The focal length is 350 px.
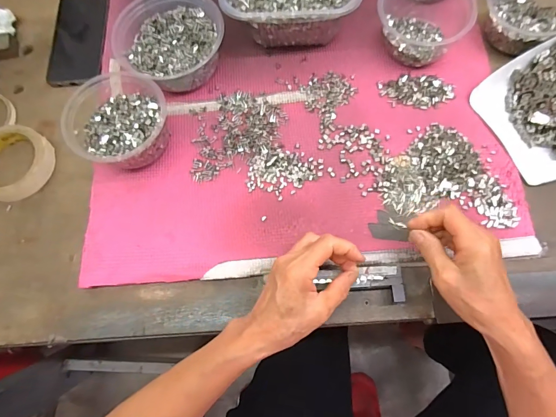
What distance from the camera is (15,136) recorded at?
493 millimetres

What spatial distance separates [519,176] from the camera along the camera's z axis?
40.4 centimetres

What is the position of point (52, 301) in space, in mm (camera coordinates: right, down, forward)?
(-261, 110, 428)

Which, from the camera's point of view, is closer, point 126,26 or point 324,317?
point 324,317

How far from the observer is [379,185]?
0.418m

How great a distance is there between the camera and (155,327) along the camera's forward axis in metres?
0.404

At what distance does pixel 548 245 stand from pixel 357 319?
0.240 meters

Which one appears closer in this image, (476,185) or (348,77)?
(476,185)

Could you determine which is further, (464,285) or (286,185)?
(286,185)

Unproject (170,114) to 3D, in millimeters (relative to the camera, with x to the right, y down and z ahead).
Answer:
(-138, -122, 483)

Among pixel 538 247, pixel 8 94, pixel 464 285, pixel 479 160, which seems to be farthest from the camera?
pixel 8 94

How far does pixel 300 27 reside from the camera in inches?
17.78

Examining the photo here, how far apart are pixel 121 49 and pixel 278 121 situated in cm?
21.3

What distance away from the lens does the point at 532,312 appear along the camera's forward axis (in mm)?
365

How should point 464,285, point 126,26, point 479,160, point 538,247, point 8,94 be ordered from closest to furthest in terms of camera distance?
point 464,285 < point 538,247 < point 479,160 < point 126,26 < point 8,94

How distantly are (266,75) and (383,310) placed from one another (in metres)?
0.340

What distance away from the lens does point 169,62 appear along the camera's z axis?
452 millimetres

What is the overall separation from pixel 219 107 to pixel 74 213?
223 millimetres

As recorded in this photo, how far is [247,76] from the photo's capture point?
1.610 feet

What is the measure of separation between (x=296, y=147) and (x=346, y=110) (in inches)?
3.26

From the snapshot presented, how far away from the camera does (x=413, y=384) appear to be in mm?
943

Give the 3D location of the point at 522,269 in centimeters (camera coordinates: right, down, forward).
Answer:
(28.1, 7.0, 37.7)
